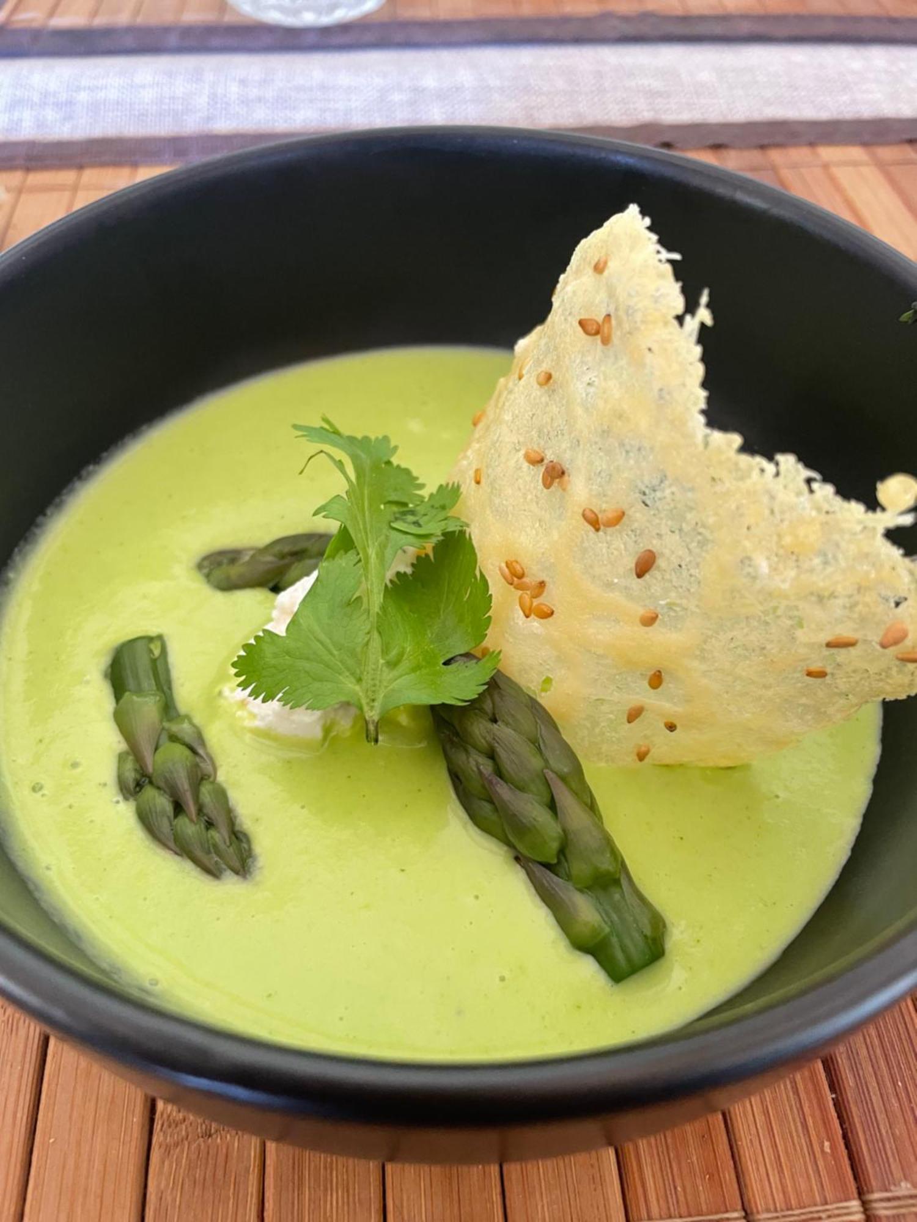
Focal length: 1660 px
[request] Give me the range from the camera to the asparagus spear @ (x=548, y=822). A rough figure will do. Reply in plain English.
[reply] Close to 22 cm.
